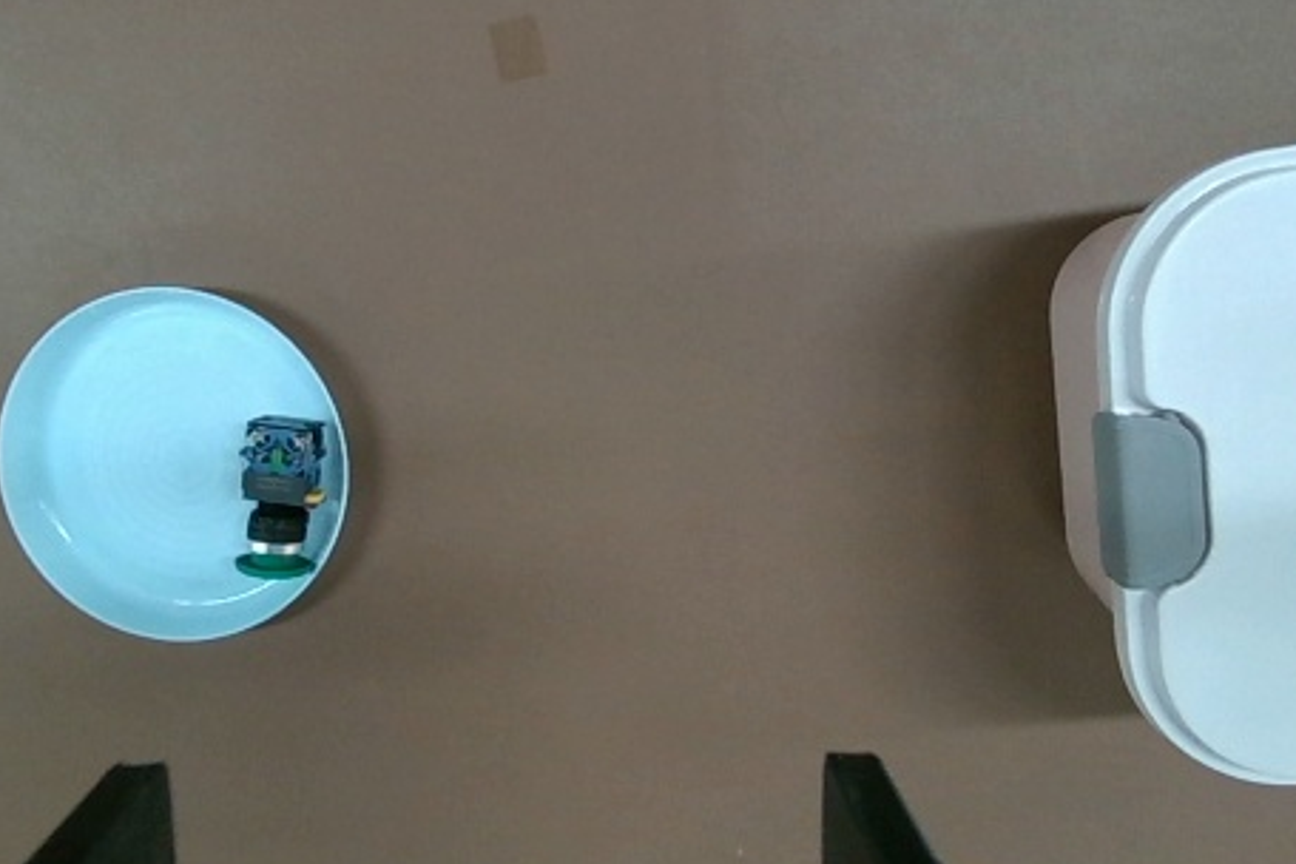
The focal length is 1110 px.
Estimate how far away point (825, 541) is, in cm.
55.9
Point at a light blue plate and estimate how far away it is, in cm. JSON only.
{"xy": [95, 464], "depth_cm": 57.9}
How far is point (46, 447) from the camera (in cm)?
57.7
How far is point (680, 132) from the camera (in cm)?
53.8
